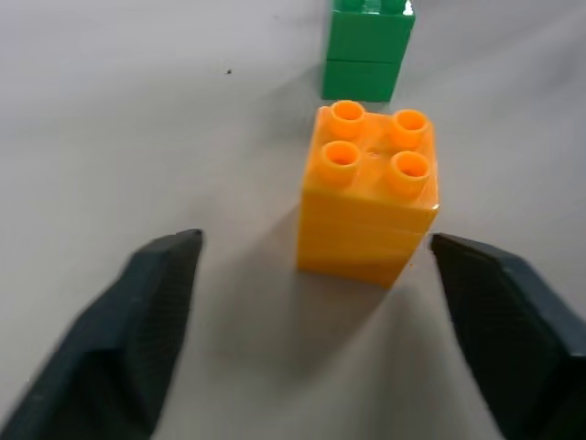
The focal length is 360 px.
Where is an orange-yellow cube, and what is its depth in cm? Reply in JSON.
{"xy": [370, 203], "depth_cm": 8.4}
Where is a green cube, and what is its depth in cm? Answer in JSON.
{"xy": [366, 50], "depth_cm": 14.1}
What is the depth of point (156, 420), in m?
0.068
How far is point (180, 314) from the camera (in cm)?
8.1
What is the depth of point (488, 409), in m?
0.072
